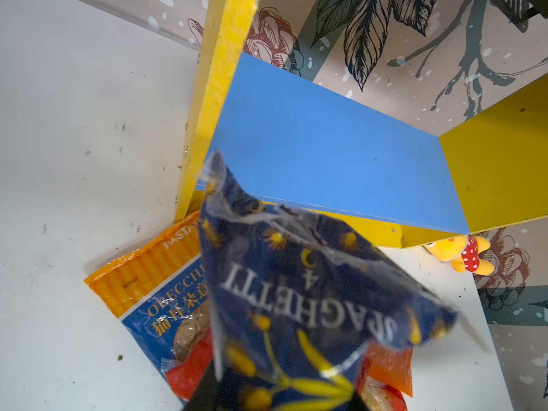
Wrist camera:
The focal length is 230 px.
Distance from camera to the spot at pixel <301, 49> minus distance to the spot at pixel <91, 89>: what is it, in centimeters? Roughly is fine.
Around 17 cm.

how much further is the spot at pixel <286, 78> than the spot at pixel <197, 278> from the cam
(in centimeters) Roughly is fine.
Around 5 cm.

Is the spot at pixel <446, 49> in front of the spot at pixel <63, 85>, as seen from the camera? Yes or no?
No.

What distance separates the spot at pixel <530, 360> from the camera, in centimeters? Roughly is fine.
Around 58 cm.

